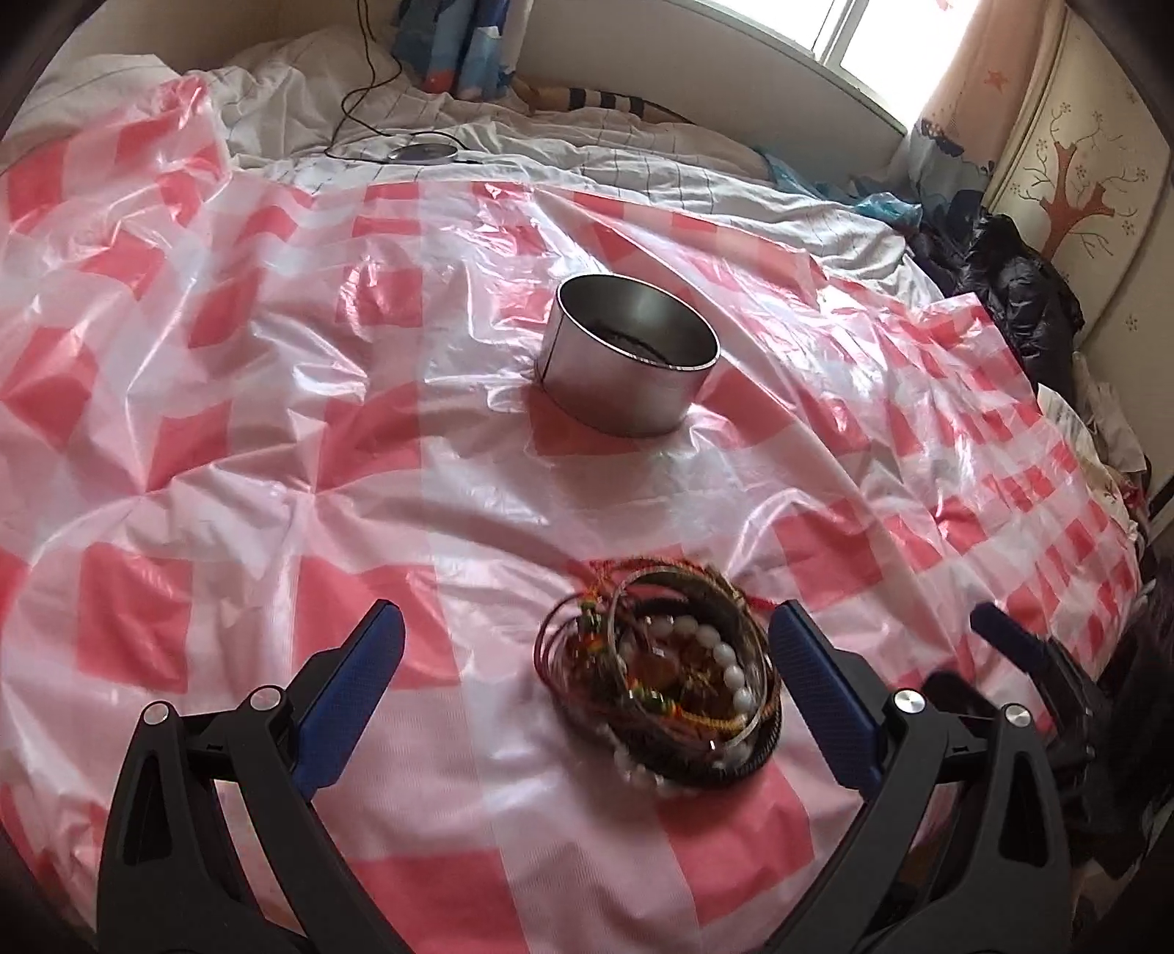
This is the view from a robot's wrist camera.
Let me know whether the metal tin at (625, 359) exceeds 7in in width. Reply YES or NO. NO
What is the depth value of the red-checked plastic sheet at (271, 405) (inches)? 7.3in
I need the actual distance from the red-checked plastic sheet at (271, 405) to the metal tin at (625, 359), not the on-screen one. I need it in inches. 7.1in
